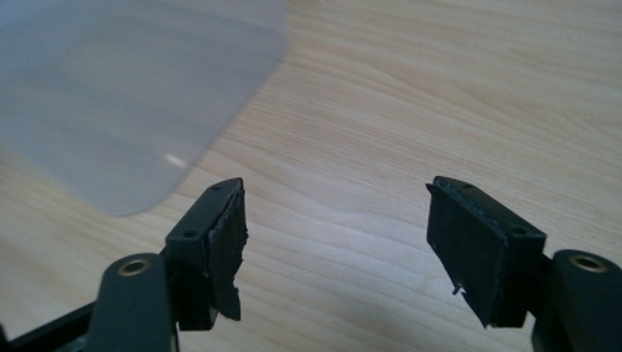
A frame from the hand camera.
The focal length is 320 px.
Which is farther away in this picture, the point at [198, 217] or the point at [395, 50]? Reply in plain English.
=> Between the point at [198, 217] and the point at [395, 50], the greater distance from the camera belongs to the point at [395, 50].
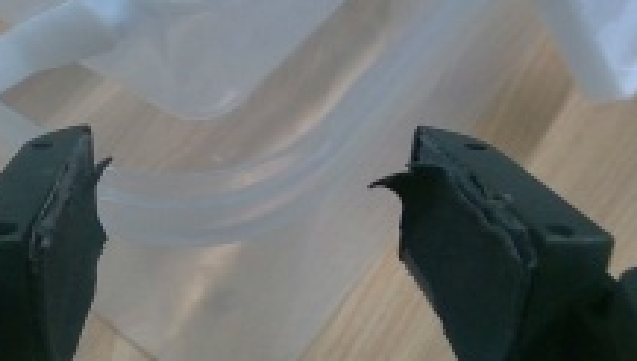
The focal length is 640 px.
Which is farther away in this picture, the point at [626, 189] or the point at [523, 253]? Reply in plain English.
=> Between the point at [626, 189] and the point at [523, 253], the greater distance from the camera belongs to the point at [626, 189].
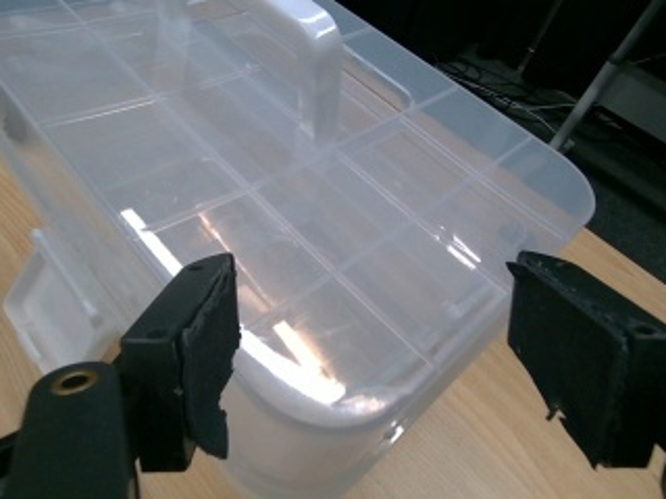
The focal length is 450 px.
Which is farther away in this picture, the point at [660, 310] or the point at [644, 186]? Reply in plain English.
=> Between the point at [660, 310] and the point at [644, 186], the greater distance from the camera belongs to the point at [644, 186].
